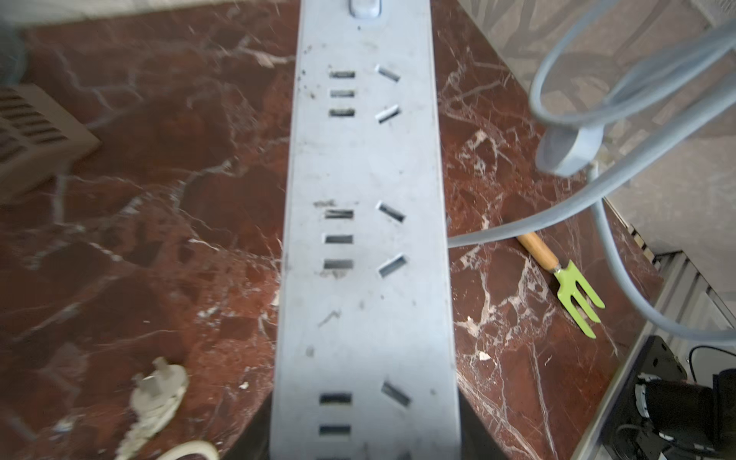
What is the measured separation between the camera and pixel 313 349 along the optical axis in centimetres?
6.2

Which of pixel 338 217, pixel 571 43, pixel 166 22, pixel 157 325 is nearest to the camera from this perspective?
pixel 338 217

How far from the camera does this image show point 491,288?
0.347 metres

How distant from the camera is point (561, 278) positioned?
1.224 feet

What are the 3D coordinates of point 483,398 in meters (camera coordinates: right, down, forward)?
(0.135, 0.184, 0.298)

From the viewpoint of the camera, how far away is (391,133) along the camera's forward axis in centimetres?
7.6

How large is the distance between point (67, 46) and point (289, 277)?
41.5 centimetres

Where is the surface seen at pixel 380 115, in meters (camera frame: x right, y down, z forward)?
(0.004, -0.032, 0.077)

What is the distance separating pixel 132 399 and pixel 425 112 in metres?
0.295

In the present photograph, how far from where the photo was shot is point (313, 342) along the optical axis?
6.2 centimetres

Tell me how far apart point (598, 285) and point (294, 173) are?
52.4 centimetres

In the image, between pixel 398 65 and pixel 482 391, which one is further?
pixel 482 391

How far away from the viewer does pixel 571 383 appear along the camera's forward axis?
1.115ft

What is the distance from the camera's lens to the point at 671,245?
0.512 meters

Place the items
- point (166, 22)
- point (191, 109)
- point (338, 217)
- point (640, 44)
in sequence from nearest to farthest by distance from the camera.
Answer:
point (338, 217)
point (191, 109)
point (166, 22)
point (640, 44)

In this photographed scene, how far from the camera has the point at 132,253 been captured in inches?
9.40

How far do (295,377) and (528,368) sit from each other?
372 millimetres

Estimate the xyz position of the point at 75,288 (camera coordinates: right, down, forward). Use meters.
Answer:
(-0.249, 0.048, 0.220)

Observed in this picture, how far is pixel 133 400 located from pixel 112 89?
292mm

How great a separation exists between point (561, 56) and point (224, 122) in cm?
63.4

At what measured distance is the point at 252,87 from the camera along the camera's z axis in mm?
328

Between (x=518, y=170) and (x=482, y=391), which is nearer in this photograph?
(x=482, y=391)

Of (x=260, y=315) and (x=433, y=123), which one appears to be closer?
(x=433, y=123)
